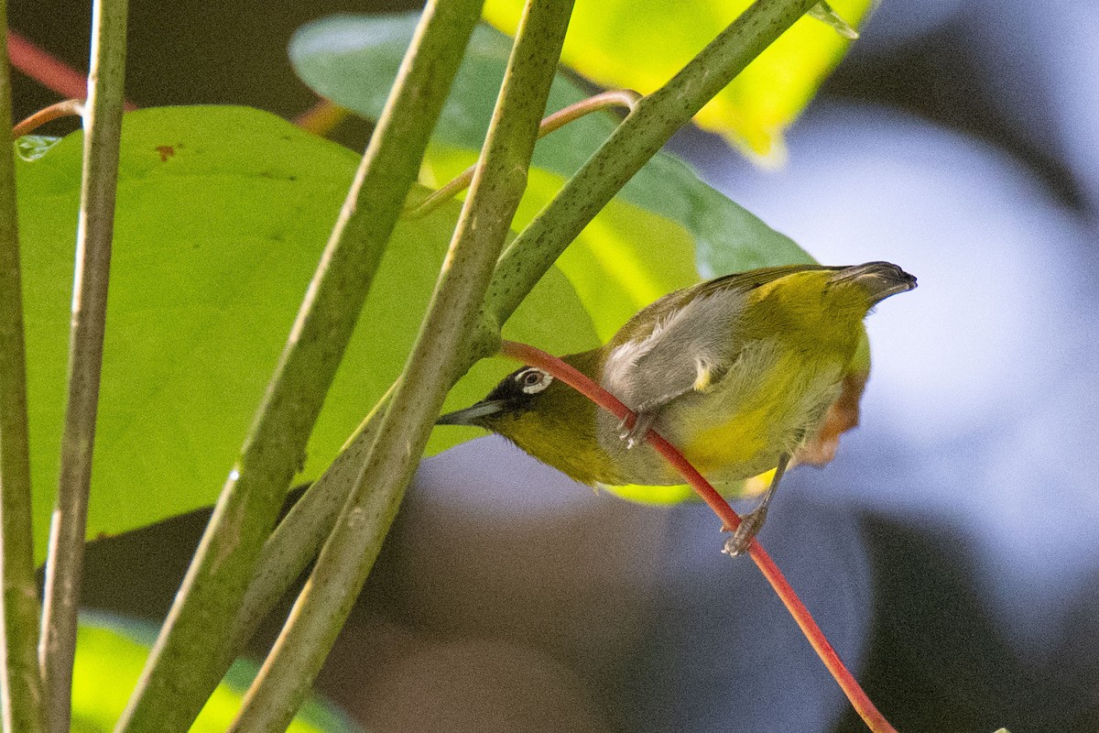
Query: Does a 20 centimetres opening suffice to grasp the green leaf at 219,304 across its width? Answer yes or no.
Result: yes
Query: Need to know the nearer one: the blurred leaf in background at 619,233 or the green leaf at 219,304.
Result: the green leaf
